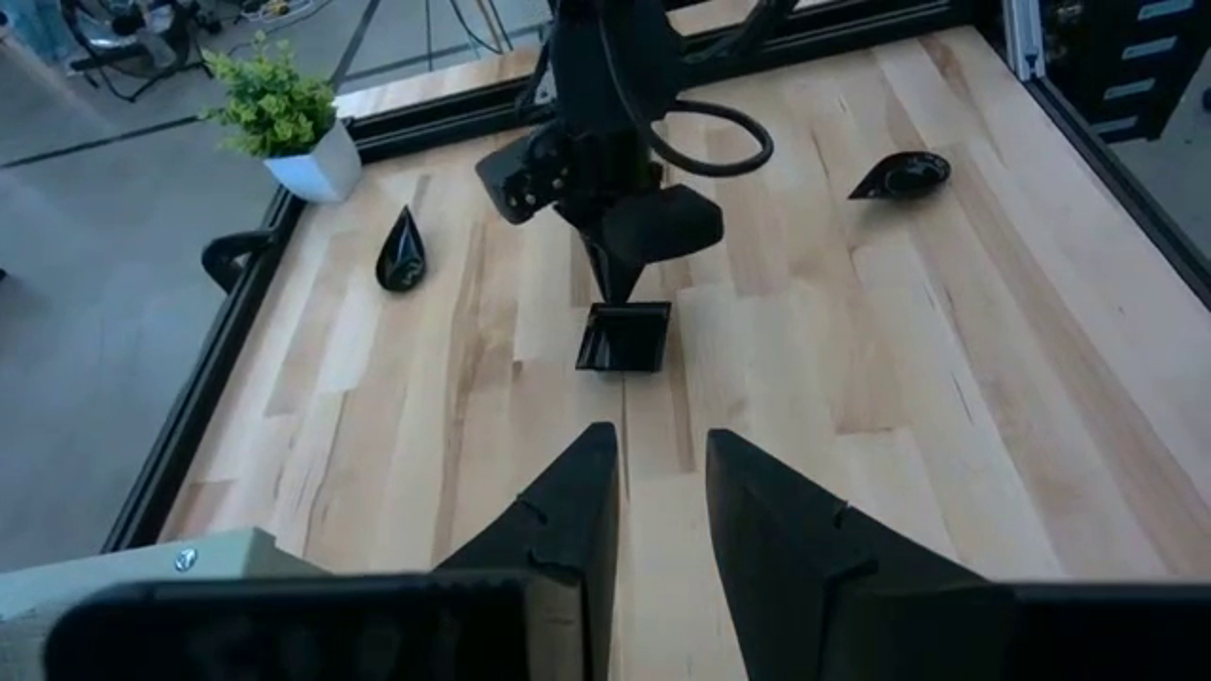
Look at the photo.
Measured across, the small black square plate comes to 58 millimetres.
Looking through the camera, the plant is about 574 millimetres away.
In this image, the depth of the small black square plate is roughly 450 millimetres.
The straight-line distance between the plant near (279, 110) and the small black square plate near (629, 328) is 408 millimetres.
